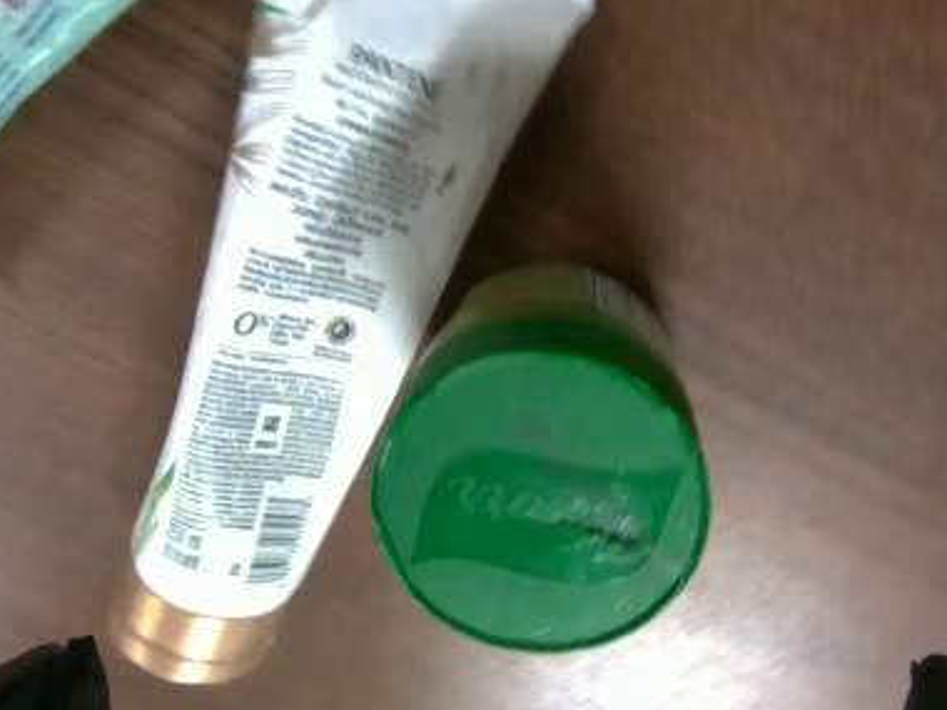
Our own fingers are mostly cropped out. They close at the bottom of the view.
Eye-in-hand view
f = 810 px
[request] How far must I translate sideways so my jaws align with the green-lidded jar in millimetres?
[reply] right 11
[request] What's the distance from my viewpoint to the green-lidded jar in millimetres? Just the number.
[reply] 155
